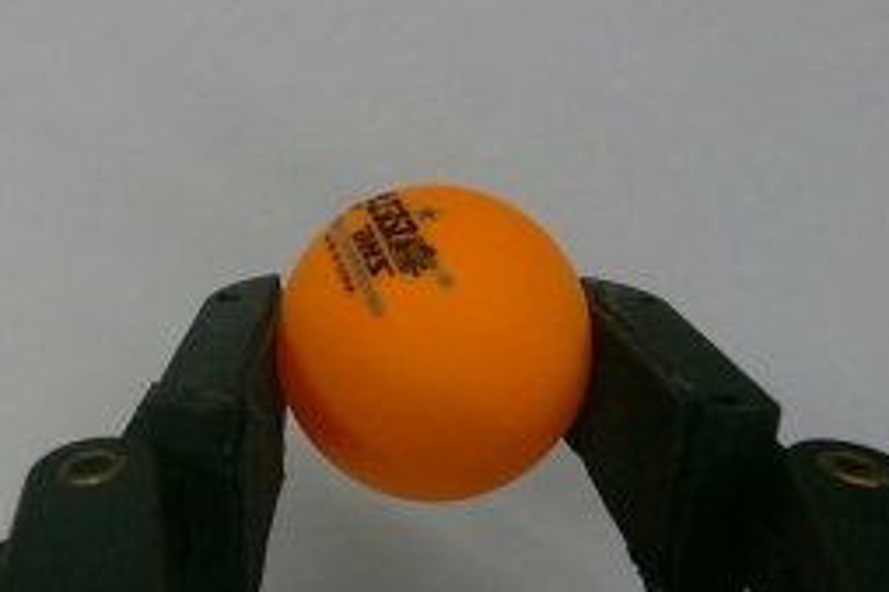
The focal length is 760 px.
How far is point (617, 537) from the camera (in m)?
0.161
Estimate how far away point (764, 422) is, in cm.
6.4
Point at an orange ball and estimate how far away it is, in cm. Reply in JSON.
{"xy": [432, 341], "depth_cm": 6.9}
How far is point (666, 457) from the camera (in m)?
0.067
